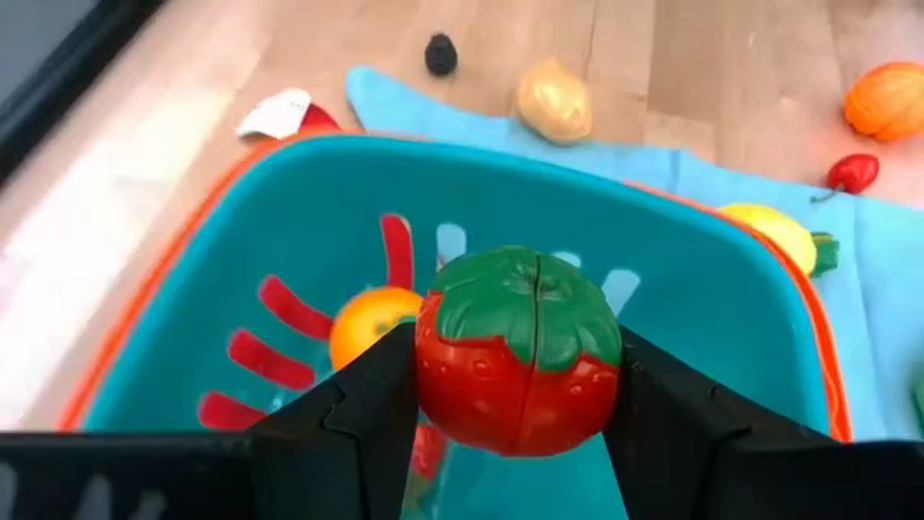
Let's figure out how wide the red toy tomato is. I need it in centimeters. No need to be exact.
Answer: 4 centimeters.
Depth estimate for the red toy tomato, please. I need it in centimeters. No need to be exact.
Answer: 8 centimeters.
